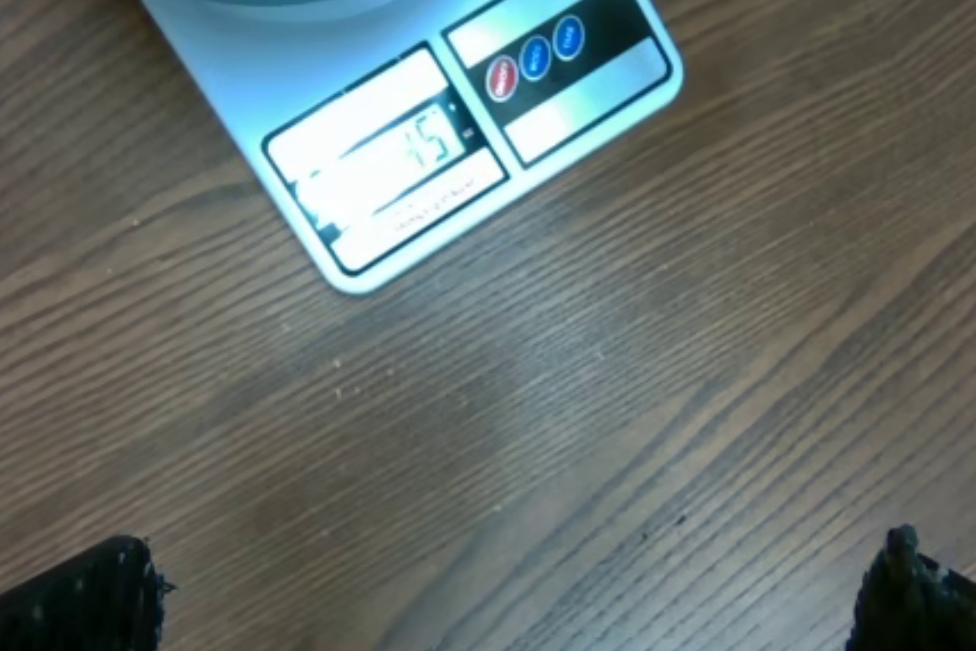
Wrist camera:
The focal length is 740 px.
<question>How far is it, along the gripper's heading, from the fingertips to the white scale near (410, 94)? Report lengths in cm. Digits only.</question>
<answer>19.4</answer>
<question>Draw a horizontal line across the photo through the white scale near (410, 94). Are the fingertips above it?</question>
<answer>no</answer>
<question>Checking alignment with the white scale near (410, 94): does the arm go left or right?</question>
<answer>left</answer>
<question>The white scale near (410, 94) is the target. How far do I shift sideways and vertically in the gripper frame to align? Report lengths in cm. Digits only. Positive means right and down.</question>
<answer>-3.8, -3.0</answer>
